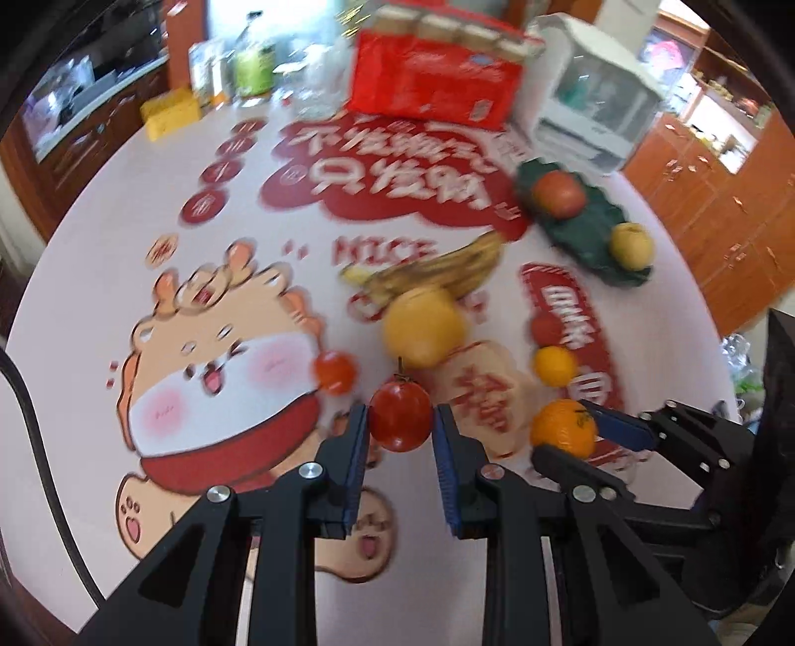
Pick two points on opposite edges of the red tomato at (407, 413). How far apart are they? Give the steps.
Physical span ≈ 2.4 cm
Edges: (370, 413), (433, 413)
Span in pixels = 433 − 370 = 63 px
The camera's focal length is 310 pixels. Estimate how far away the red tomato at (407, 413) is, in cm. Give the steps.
Depth = focal length × physical span / span in pixels = 310 × 2.4 / 63 = 11.8 cm
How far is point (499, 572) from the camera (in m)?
0.046
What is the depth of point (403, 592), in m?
0.145
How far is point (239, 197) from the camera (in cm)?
26.8
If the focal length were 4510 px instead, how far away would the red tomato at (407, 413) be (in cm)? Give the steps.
Depth = focal length × physical span / span in pixels = 4510 × 2.4 / 63 = 171.8 cm
